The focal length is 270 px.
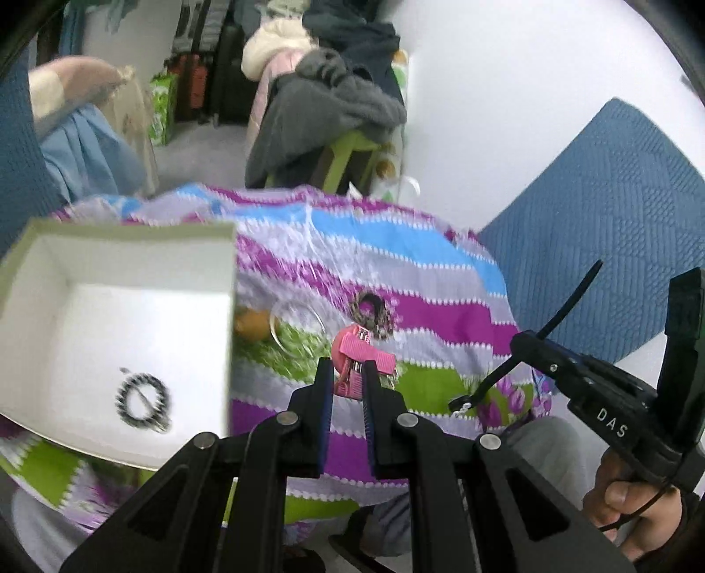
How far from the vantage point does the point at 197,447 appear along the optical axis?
60 mm

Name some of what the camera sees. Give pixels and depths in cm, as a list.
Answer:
- striped quilt (440, 318): 37.1 cm
- pink clip (359, 357): 12.2 cm
- open box (131, 233): 16.3 cm

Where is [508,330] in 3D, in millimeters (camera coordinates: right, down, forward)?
(272, 58, 395)

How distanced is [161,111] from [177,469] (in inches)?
55.56

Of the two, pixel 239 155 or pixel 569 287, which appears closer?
pixel 569 287

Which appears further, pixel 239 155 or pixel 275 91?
pixel 239 155

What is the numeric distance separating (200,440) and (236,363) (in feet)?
0.596

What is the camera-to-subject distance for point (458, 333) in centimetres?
36.4

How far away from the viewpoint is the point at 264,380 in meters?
0.236

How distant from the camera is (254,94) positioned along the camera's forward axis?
1041 mm

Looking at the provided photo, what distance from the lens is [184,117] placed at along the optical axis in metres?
1.085

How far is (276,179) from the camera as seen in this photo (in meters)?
0.808

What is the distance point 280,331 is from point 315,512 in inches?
7.30

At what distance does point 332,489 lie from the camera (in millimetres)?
201

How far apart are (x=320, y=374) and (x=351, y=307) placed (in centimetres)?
21.3

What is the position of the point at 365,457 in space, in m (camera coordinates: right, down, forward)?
(0.018, 0.153, 0.225)

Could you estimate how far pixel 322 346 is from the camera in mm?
279

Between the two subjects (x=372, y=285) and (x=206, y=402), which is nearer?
(x=206, y=402)
